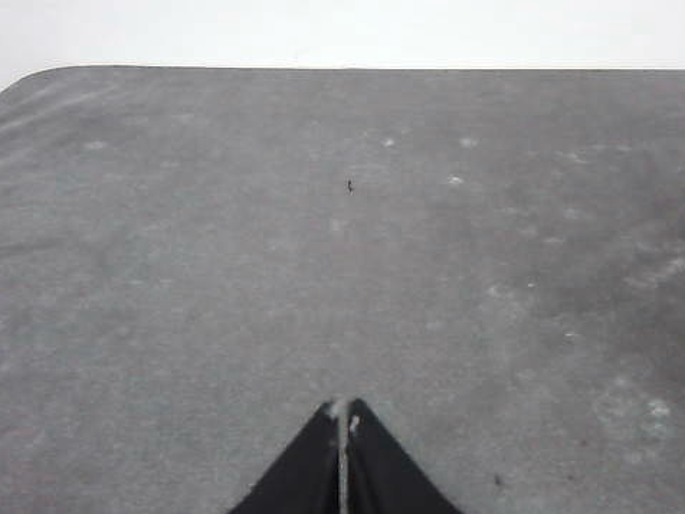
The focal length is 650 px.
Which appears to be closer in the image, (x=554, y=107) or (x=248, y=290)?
(x=248, y=290)

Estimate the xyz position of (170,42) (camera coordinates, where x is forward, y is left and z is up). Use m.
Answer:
(0.690, 0.180, 0.225)

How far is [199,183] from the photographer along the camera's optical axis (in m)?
0.47

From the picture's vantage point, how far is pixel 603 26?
0.67 metres

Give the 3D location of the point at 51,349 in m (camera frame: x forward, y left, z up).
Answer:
(0.319, 0.142, -0.045)

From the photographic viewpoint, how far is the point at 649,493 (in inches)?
9.68

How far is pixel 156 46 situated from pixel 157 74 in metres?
0.03

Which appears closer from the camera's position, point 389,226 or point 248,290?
point 248,290

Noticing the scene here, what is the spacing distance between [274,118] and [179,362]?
319 millimetres

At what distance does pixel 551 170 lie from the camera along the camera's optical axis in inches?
19.03

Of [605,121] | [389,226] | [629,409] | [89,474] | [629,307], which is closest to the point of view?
[89,474]

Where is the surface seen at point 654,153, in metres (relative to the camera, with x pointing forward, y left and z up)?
(0.507, -0.240, 0.080)

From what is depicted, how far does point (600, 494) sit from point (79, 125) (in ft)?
1.64

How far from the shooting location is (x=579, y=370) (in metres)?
0.30

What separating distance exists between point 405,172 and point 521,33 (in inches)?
11.23

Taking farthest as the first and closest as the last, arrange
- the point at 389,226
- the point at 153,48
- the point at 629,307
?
the point at 153,48
the point at 389,226
the point at 629,307

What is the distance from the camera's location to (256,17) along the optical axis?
0.67m

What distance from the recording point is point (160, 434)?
0.27 m

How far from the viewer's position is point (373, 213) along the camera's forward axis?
43.0cm

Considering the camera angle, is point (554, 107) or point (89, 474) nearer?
point (89, 474)

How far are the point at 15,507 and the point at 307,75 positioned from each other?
0.53 meters

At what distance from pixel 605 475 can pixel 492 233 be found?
0.601ft

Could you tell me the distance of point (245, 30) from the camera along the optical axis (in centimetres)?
68.1
